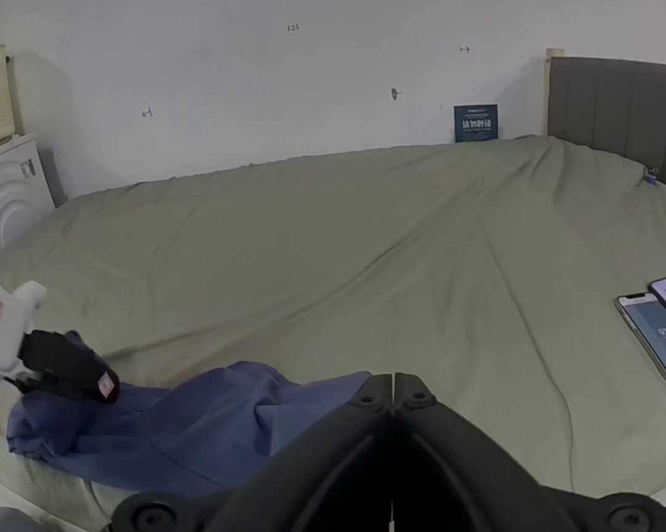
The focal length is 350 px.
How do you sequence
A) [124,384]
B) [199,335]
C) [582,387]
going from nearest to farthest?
[582,387]
[124,384]
[199,335]

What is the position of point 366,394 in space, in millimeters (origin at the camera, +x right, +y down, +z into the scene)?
(9, 38, 99)

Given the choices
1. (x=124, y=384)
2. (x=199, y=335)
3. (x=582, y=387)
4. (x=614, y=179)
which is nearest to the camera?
(x=582, y=387)

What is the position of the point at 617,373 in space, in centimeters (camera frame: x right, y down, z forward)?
(28.5, 12.2, 26.7)

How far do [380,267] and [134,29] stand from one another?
1363mm

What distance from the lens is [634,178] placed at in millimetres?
539

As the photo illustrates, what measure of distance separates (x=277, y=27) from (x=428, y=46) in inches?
21.51

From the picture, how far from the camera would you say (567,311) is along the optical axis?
357 mm

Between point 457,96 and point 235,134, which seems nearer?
point 457,96

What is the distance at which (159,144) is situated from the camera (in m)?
1.270

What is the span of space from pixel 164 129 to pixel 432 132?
3.471 ft

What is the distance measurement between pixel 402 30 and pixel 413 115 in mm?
319

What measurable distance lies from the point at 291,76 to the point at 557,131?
0.973 metres

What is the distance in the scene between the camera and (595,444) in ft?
0.718

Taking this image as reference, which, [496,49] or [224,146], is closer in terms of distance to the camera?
[496,49]

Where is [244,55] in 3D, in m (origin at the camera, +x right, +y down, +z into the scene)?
(-0.349, -0.741, 1.085)

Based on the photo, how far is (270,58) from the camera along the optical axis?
3.573ft

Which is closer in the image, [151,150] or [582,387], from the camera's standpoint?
[582,387]

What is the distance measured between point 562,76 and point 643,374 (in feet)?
3.502

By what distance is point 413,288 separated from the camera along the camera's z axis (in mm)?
454

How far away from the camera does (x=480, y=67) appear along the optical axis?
104.7 centimetres

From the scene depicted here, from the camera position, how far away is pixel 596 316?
337 millimetres

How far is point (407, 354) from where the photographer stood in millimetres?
362
